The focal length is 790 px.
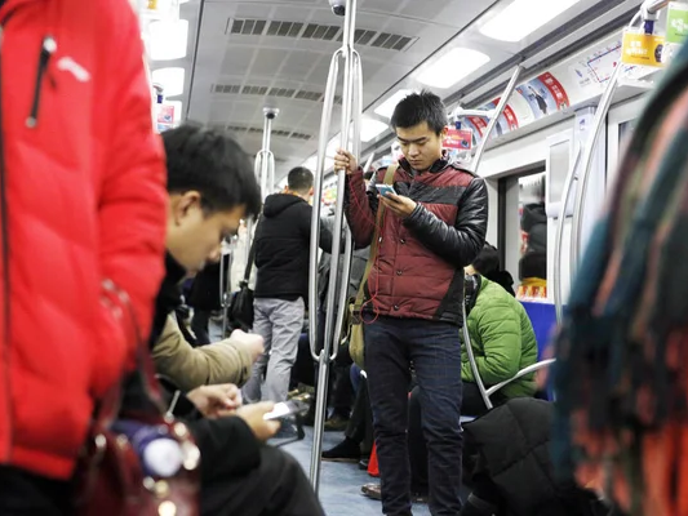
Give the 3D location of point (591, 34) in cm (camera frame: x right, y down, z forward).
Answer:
(157, -142, 500)

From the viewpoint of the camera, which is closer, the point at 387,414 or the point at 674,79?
the point at 674,79

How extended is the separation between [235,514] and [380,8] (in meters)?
4.41

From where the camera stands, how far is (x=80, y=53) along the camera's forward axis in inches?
42.5

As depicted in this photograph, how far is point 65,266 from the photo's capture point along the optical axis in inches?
38.5

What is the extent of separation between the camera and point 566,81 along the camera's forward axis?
18.1 feet

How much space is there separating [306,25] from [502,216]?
2672 mm

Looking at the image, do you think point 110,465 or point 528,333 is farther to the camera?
point 528,333

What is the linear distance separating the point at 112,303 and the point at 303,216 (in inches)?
155

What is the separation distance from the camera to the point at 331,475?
13.6 ft

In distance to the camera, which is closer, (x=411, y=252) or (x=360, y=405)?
(x=411, y=252)

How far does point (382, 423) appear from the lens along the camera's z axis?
2.85 metres

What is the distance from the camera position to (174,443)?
3.64ft

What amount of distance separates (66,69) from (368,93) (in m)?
6.68

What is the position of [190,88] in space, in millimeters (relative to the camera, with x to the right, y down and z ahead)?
(-1528, -1688, 7876)

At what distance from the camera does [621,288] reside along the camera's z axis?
0.80 meters

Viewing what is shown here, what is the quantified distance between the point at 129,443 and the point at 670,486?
2.26 feet

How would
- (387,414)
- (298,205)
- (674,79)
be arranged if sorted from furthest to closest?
(298,205) > (387,414) > (674,79)

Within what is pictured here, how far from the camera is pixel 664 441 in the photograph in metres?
0.81

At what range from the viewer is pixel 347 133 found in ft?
10.2

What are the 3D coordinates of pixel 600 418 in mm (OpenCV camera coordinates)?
(275, 172, 847)

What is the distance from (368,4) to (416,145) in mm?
2631

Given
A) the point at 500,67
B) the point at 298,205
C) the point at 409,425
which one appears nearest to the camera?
the point at 409,425
